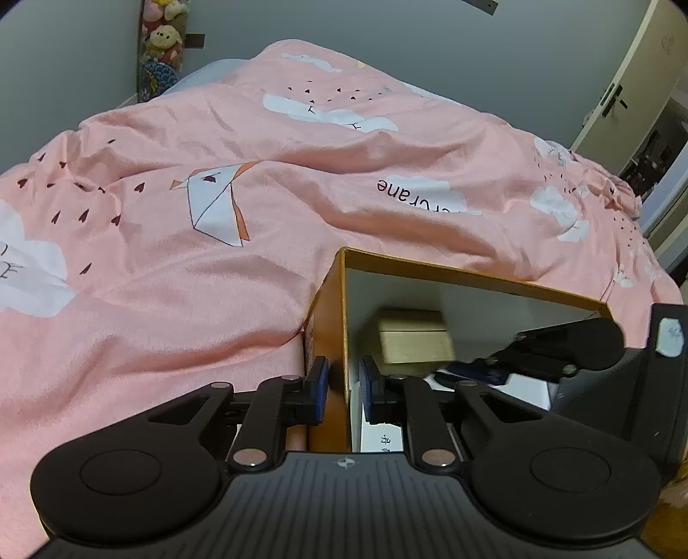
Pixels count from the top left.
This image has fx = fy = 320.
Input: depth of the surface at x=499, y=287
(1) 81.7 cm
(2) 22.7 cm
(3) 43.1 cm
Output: (2) 22.7 cm
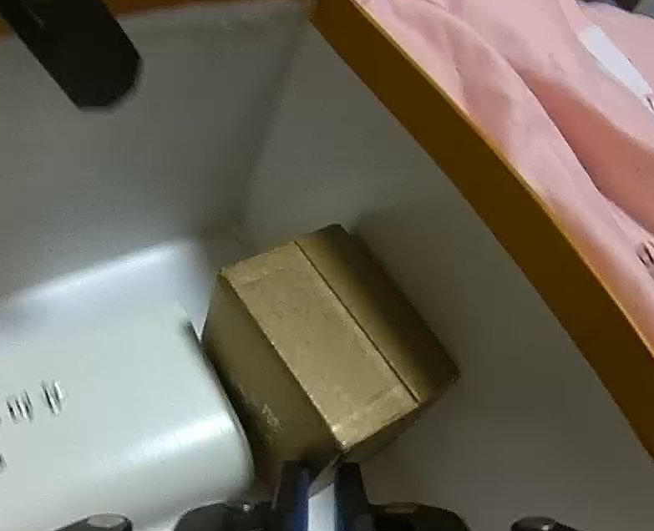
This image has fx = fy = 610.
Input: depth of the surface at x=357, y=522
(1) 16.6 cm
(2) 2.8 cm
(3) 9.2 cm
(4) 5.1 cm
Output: (3) 9.2 cm
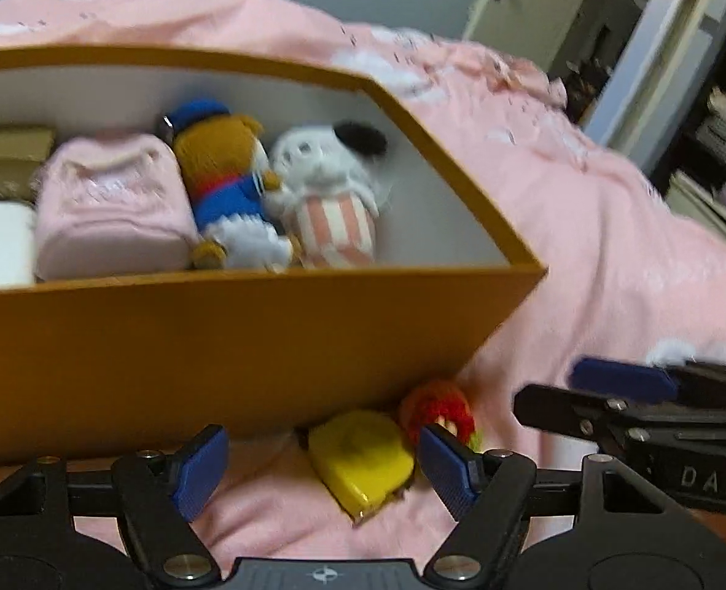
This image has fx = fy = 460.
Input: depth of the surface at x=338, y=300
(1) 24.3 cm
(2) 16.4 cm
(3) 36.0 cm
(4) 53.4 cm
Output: (2) 16.4 cm
